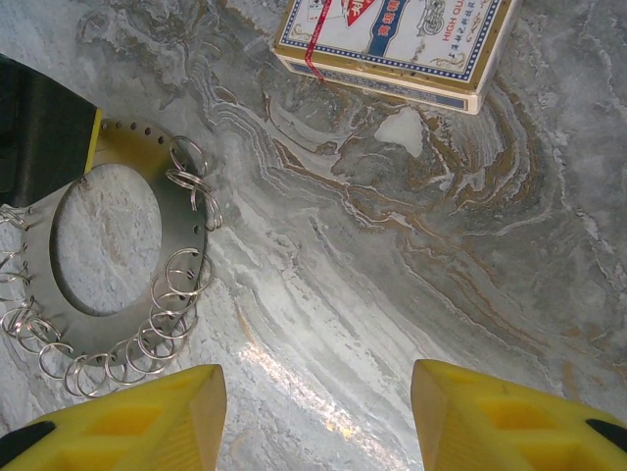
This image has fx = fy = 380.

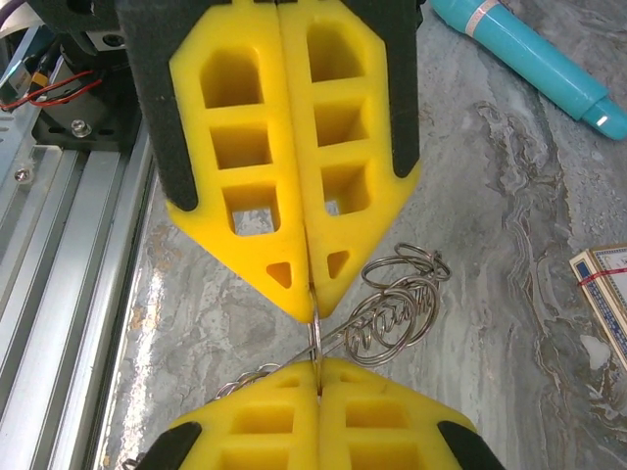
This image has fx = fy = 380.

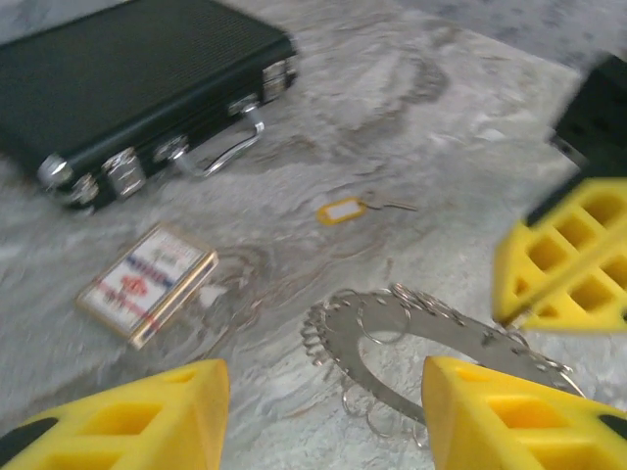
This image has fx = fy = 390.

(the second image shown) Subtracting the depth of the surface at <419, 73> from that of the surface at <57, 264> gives -123 millimeters.
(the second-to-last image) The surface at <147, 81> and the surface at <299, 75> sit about 26 millimeters from each other.
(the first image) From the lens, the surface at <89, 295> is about 220 millimeters away.
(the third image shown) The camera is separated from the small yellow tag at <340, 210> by 364 millimeters.
